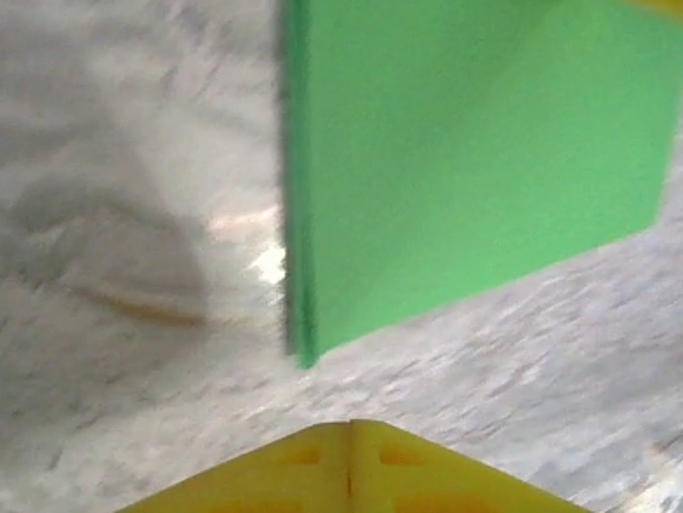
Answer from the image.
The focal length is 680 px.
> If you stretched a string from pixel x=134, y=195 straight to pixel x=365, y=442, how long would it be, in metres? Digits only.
0.042
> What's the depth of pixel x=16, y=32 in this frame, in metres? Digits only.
0.070
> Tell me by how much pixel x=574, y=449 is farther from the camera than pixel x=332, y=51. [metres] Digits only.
0.092
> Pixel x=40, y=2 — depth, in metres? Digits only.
0.070
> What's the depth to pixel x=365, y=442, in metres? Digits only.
0.084
